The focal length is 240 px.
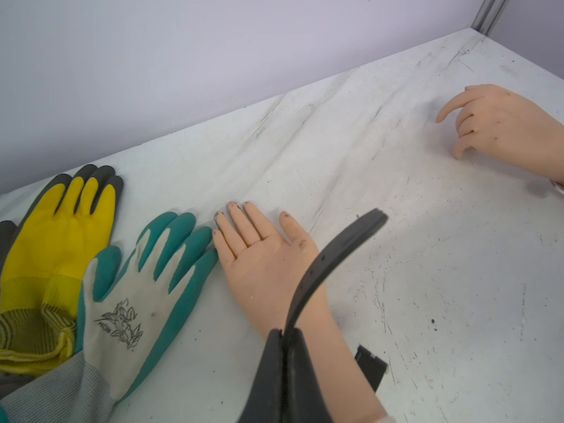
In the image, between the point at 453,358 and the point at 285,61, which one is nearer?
the point at 453,358

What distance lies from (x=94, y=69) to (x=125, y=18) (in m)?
0.07

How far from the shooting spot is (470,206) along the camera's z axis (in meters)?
0.28

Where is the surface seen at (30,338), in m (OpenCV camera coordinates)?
(-0.223, 0.106, 0.217)

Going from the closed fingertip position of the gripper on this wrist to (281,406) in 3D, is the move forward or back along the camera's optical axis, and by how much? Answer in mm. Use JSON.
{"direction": "back", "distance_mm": 29}

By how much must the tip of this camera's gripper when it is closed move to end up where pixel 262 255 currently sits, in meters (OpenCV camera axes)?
(-0.022, -0.009, 0.143)

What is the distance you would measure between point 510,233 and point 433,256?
0.09 metres

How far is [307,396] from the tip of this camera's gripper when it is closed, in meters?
0.03

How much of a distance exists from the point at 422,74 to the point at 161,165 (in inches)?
17.93

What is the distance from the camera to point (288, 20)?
35.4 cm

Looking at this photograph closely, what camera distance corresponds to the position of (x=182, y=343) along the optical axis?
23.2 centimetres

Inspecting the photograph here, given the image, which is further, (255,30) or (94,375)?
(255,30)

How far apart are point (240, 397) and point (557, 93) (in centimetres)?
59.6

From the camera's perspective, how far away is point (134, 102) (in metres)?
0.35

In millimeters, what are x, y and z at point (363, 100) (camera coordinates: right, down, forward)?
(134, -170, 384)

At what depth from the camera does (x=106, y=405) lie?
0.659 feet

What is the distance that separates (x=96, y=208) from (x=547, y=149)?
0.51m

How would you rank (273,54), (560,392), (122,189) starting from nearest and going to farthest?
1. (560,392)
2. (122,189)
3. (273,54)

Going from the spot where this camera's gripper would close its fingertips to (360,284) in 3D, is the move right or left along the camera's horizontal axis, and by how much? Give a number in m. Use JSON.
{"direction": "right", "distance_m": 0.079}

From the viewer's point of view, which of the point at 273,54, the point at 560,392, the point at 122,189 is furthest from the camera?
the point at 273,54

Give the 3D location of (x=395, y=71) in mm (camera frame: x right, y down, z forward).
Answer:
(204, -236, 418)

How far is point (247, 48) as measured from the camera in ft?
1.18

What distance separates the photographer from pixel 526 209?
27.2 cm

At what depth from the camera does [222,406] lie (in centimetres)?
20.6

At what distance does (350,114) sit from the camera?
37.1 centimetres

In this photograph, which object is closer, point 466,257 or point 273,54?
point 466,257

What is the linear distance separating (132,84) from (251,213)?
25.2 centimetres
